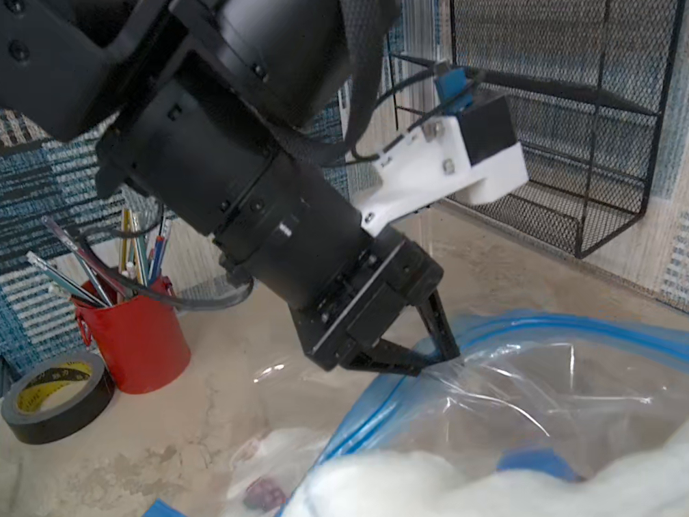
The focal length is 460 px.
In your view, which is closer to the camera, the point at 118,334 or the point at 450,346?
the point at 450,346

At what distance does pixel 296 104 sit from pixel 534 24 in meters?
0.553

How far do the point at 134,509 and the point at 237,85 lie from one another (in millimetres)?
391

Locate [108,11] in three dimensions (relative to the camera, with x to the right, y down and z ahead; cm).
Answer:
(-9.2, -8.9, 18.5)

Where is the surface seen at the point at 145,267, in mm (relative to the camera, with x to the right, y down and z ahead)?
(-228, 10, 532)

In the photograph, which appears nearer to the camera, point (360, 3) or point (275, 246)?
point (360, 3)

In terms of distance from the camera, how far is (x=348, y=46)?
17.8 cm

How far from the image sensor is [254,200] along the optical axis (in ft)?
0.653

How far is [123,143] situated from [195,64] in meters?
0.040

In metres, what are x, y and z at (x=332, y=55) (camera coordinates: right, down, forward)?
(-0.004, -0.072, 0.180)

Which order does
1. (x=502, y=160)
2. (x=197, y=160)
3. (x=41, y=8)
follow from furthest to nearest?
(x=502, y=160)
(x=197, y=160)
(x=41, y=8)

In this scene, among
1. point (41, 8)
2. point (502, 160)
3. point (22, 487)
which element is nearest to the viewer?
point (41, 8)

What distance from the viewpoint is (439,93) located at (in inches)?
9.40

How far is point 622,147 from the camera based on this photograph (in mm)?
552

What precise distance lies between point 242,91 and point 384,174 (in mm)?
84

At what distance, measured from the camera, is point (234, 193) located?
19.6cm

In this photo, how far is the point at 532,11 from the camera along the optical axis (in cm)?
61.1

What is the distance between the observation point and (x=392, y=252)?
19.9cm

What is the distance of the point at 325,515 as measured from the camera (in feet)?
0.266

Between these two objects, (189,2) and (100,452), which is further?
(100,452)

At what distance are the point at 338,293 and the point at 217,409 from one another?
13.81 inches

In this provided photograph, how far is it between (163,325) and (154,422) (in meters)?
0.100

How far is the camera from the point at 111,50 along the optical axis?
164mm
